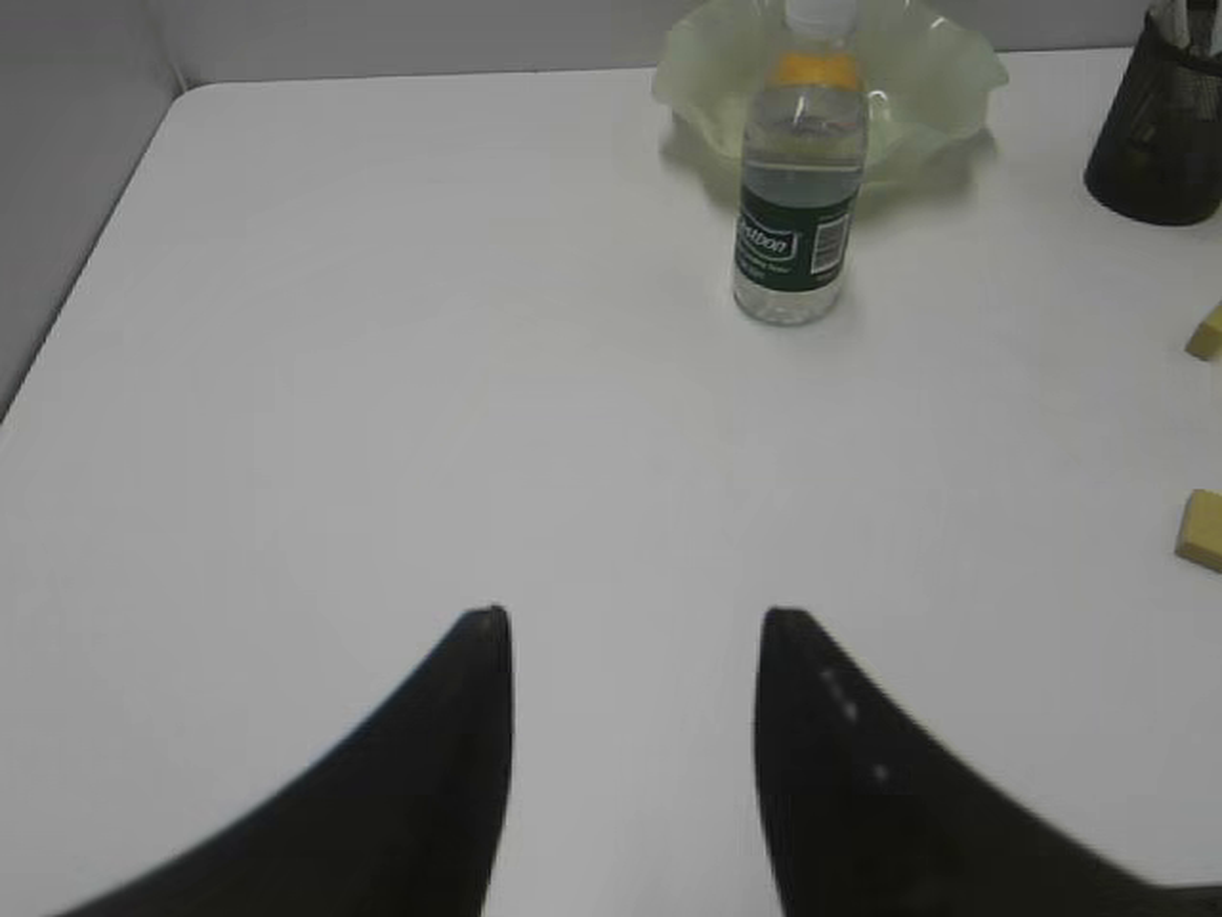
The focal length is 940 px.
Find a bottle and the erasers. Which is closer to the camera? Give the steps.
Bottle: pixel (800, 213), depth ≈ 45.1 cm
Erasers: pixel (1201, 530), depth ≈ 40.0 cm
Comparison: 40.0 < 45.1
Closer: erasers
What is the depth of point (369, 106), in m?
0.664
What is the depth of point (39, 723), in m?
0.362
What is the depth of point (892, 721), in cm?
9.0
